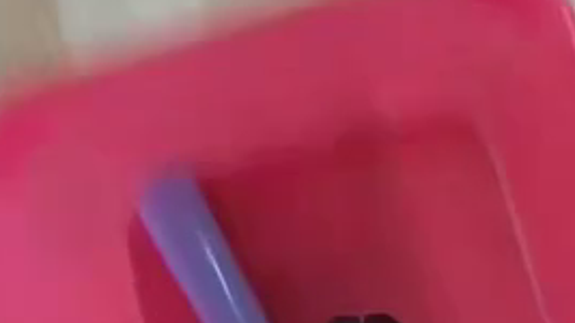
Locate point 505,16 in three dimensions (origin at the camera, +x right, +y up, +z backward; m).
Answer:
(0.046, 0.030, -0.148)

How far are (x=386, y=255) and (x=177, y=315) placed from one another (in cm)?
6.0

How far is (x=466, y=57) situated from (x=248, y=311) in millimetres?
85

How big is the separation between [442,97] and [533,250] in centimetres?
4.6

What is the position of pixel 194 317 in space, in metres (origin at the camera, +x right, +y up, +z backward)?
(-0.026, -0.043, -0.191)

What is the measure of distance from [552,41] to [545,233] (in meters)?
0.06

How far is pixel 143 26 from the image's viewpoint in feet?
0.71

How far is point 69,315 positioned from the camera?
196 millimetres

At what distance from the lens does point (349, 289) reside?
0.19m

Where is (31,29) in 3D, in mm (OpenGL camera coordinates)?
(-80, 41, -224)

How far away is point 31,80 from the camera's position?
0.22 metres

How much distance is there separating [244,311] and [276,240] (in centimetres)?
2.2

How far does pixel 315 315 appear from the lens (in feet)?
0.61

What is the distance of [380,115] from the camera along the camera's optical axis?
19.0cm

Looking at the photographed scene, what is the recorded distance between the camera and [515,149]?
0.596ft

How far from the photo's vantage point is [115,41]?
0.714 feet

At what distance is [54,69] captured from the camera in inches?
8.63
